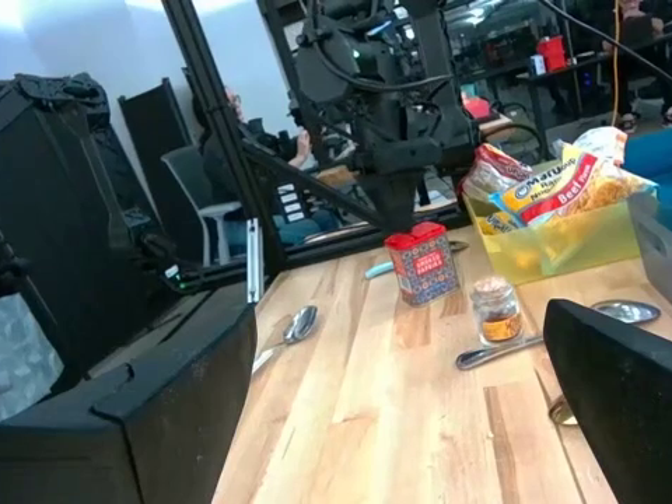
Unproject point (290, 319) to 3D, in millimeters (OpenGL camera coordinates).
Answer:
(-60, -92, -626)

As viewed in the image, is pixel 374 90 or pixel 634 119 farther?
pixel 634 119

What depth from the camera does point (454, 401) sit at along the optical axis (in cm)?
36.7

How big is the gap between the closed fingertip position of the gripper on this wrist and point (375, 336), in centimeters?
40.7

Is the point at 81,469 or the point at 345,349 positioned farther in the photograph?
the point at 345,349

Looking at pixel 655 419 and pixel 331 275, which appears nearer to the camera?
pixel 655 419

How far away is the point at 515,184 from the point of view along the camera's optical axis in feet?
1.73

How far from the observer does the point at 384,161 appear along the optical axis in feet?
1.52

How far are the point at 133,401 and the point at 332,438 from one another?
1.122 ft

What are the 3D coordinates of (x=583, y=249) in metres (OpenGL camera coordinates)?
(0.269, 0.002, -0.472)

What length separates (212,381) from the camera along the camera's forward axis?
8.3 cm

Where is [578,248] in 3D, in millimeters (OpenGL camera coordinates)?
(265, 4, -473)

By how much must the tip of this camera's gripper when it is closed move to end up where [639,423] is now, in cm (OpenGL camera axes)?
(3.3, -1.1, 3.5)

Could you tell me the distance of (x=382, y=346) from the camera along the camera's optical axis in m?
0.48

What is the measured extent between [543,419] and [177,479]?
311 mm

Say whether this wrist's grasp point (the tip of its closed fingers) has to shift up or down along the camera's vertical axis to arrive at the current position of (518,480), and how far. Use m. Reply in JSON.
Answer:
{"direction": "down", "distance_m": 0.127}

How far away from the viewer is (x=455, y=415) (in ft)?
1.15

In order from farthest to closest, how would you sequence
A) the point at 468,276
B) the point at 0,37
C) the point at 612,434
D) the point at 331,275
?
the point at 0,37, the point at 331,275, the point at 468,276, the point at 612,434

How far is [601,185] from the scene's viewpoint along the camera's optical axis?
0.46m

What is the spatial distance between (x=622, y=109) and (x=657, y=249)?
3.91 metres

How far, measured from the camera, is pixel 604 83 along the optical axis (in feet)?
11.47

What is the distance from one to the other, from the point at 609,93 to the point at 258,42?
2.85m

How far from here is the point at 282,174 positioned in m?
0.81

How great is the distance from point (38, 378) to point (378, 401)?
2.64 meters

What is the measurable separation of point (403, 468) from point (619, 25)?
404.7 cm

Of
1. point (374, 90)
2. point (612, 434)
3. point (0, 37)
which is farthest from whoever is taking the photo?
point (0, 37)

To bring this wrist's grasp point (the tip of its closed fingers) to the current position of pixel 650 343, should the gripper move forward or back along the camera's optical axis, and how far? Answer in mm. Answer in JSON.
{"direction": "back", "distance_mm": 33}
